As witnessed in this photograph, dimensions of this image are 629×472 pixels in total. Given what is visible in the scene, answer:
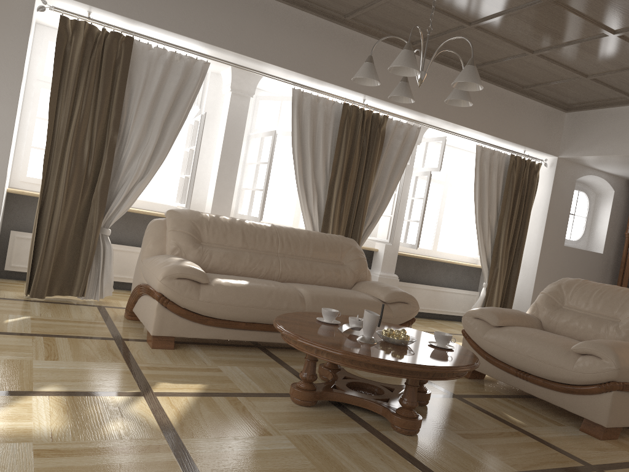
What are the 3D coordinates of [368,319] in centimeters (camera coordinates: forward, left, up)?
(285, -28, -44)

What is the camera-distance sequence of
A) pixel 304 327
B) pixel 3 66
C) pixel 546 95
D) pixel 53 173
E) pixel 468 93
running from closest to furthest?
pixel 304 327
pixel 468 93
pixel 3 66
pixel 53 173
pixel 546 95

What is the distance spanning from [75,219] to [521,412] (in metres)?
3.60

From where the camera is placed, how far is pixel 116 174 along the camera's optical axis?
4581mm

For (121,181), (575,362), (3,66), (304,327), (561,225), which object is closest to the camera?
(304,327)

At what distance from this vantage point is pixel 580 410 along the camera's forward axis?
11.0 ft

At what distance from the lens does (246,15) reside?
4731 mm

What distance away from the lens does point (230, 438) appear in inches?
90.7

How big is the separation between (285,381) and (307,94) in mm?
3010

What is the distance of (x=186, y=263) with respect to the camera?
3595 millimetres

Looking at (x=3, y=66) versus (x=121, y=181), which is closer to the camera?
(x=3, y=66)

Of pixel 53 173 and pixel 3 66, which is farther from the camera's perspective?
pixel 53 173

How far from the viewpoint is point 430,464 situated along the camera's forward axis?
240cm

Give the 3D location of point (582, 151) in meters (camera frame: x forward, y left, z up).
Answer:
(6.45, -3.17, 1.00)

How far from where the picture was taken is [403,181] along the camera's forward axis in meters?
6.11

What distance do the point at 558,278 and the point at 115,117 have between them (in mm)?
5578

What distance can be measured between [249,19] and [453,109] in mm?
2429

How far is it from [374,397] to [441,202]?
4695 millimetres

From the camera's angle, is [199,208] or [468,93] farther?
[199,208]

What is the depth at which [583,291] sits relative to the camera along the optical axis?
163 inches

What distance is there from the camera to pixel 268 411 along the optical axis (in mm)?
2704

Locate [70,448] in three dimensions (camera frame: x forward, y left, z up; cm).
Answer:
(197, 88, -77)

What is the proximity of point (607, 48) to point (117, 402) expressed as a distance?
476cm
